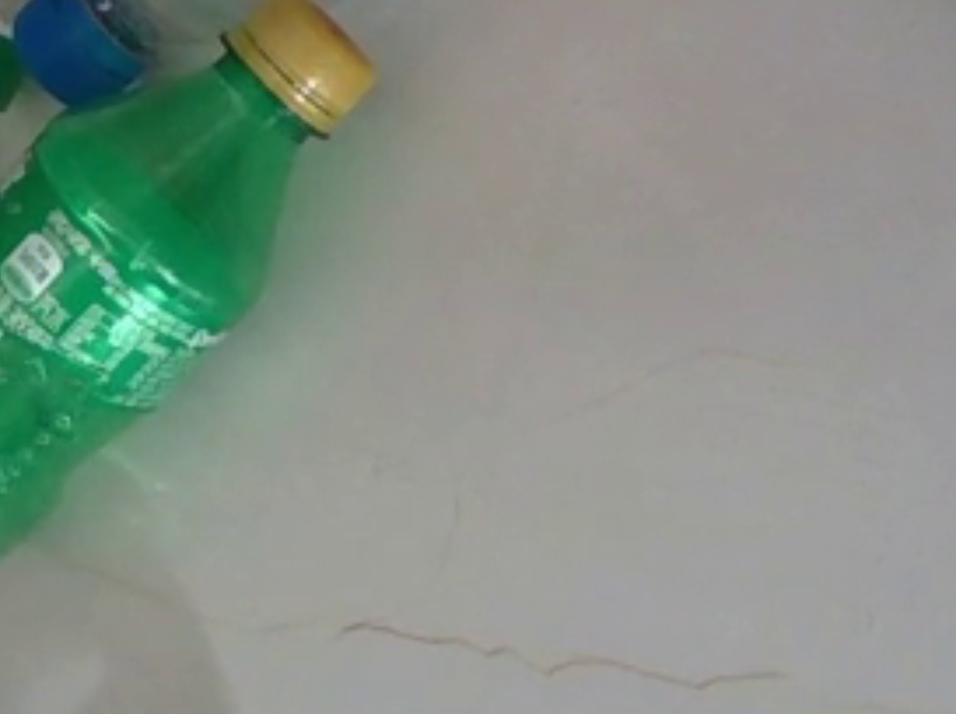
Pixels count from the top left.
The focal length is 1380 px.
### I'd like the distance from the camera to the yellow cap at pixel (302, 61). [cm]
I'd estimate 28.7 cm.

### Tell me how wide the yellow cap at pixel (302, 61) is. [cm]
1.9 cm

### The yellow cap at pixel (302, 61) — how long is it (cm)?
I'd say 2.7 cm.

